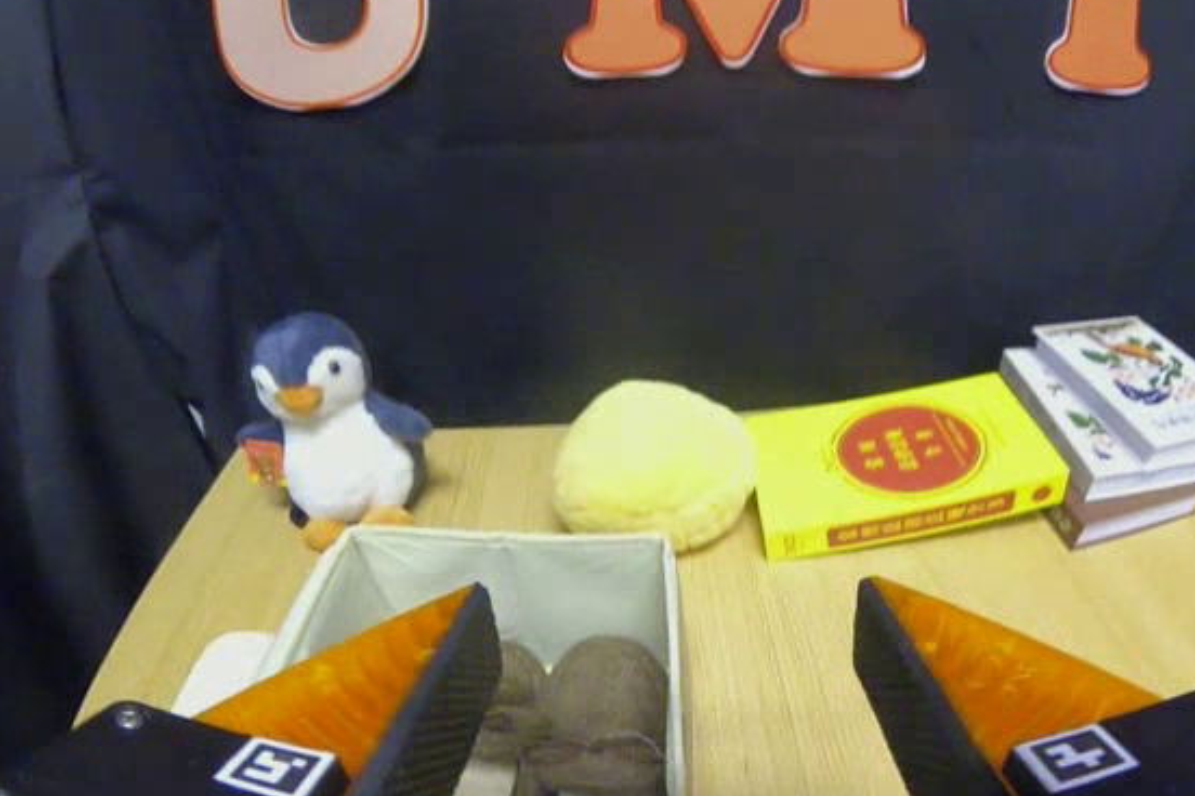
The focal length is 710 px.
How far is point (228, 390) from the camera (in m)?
0.835
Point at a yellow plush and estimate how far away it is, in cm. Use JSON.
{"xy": [650, 476], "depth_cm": 51.5}
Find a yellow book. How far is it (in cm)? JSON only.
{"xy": [921, 459], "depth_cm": 58.4}
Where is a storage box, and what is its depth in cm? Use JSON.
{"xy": [583, 585], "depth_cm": 38.6}
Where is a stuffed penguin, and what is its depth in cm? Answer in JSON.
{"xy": [343, 427], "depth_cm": 54.8}
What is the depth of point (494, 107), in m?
0.680
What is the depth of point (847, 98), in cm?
69.1
